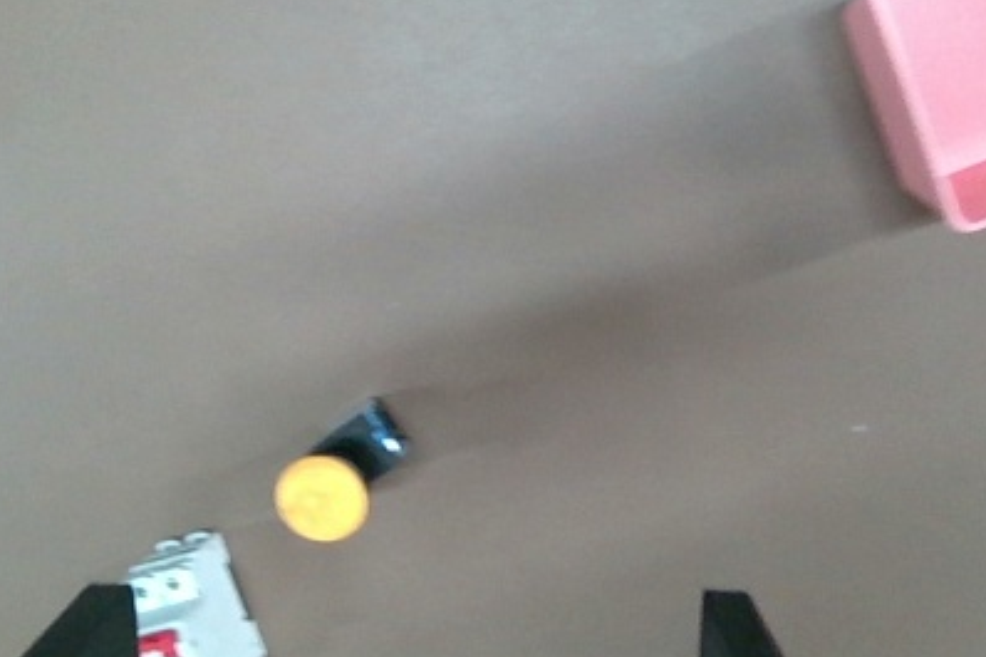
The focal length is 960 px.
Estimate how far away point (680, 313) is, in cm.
46.5
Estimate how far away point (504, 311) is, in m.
0.471
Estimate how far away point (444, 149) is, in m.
0.459
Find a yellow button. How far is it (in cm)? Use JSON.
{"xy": [323, 497], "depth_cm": 41.2}
